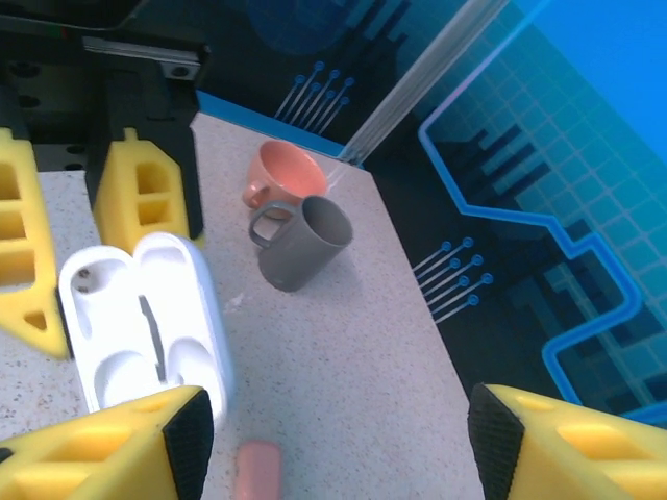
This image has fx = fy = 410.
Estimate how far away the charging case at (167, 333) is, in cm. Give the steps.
Physical size ≈ 4.1 cm
Edges: (73, 354), (222, 321)
Size in pixels = sqrt((222 - 73)^2 + (354 - 321)^2) = 153 px
Depth = focal length * physical size / size in pixels = 410 * 4.1 / 153 = 11.0 cm
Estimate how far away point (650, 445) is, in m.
0.062
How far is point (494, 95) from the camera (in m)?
0.709
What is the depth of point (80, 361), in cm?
11.2
